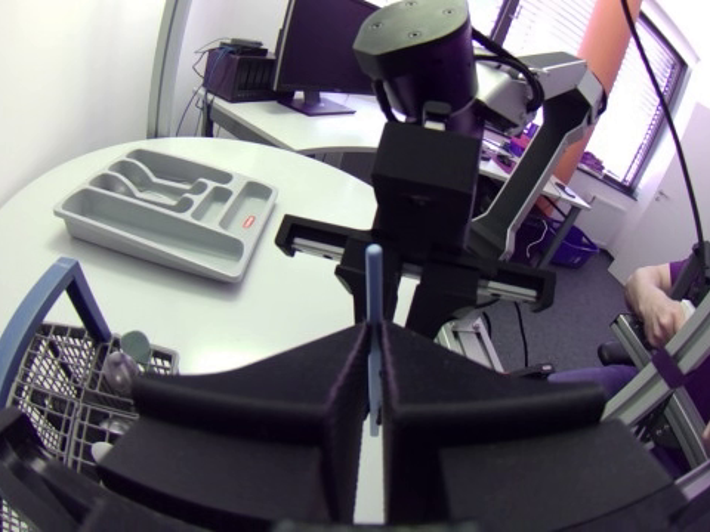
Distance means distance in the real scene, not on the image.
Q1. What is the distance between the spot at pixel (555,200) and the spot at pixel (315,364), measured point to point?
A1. 2140 millimetres

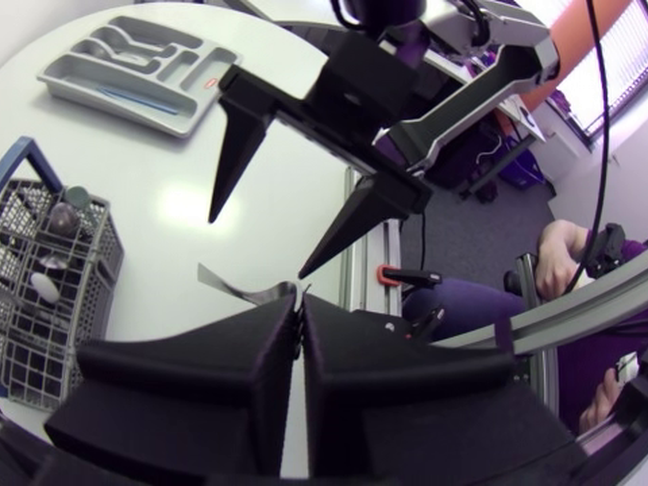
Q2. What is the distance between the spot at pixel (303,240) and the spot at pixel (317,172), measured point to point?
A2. 146 millimetres

